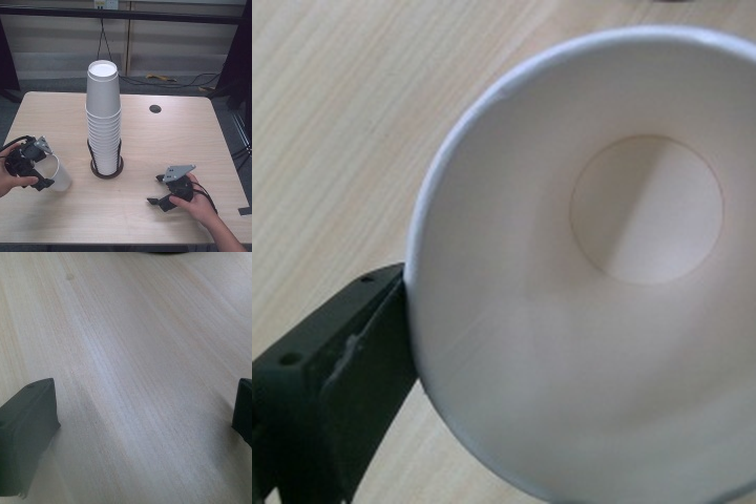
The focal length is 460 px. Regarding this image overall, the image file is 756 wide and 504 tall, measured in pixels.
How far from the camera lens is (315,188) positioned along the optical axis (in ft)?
0.77

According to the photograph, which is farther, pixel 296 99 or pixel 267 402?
pixel 296 99

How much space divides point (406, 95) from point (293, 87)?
2.32 inches

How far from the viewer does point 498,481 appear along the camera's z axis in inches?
8.21

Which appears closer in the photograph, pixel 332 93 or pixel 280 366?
pixel 280 366

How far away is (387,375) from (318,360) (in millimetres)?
17

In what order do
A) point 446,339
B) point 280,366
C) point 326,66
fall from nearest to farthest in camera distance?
point 280,366
point 446,339
point 326,66

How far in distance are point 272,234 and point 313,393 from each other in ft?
0.65

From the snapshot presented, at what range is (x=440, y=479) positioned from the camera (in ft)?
0.70

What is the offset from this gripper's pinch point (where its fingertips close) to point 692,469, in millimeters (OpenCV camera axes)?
(8, 34, -29)

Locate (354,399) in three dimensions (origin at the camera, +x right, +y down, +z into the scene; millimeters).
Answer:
(-21, 22, 71)

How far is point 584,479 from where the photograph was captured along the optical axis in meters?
0.09

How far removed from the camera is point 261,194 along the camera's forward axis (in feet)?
0.80

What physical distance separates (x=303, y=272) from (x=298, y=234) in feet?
0.06

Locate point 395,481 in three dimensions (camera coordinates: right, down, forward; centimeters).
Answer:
(-4.9, 10.6, 22.0)

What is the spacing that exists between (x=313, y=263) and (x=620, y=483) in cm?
19.1

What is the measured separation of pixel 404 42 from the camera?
22.8cm

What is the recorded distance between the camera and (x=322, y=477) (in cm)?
6.7

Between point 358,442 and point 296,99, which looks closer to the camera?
point 358,442

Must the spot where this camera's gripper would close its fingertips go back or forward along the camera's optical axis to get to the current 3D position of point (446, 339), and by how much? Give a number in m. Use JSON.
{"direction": "back", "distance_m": 0.020}

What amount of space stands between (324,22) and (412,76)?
0.06 metres

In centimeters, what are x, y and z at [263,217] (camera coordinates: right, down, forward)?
(-11.4, -1.7, 24.2)

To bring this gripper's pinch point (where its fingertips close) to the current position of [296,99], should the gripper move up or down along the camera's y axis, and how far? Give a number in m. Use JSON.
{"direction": "up", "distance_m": 0.082}

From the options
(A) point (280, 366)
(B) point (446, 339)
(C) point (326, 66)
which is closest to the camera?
(A) point (280, 366)

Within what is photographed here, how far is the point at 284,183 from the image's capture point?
240mm

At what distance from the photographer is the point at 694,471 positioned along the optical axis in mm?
81

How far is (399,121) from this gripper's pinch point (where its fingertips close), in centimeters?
15.5
